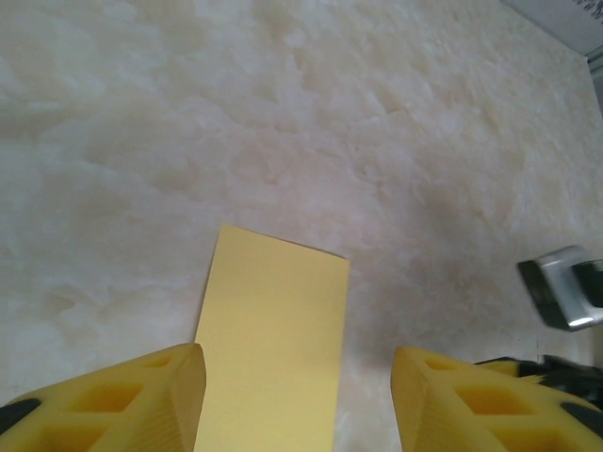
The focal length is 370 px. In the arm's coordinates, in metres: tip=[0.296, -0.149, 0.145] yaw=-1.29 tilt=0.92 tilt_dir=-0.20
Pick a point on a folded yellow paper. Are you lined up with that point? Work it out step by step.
Folded yellow paper: pixel (274, 339)
Going straight down, the gripper lands at: (170, 357)
Error right in the image ~ 0.063 m
Error up in the image ~ 0.011 m
Image right, in the arm's axes = (cos(yaw), sin(yaw)) = (cos(-1.29), sin(-1.29)) = (0.277, -0.961)
Image up, in the arm's axes = (-sin(yaw), cos(yaw)) = (0.961, 0.277)
Move = error right * image right + error up * image up = 0.063 * (0.277, -0.961) + 0.011 * (0.961, 0.277) = (0.028, -0.057) m
Goal = tip + move = (0.296, -0.149) + (0.028, -0.057) = (0.324, -0.206) m
Distance to move = sqrt(0.028**2 + (-0.057)**2) = 0.064 m
Lined up (within 0.02 m)? 0.064 >= 0.02, so no
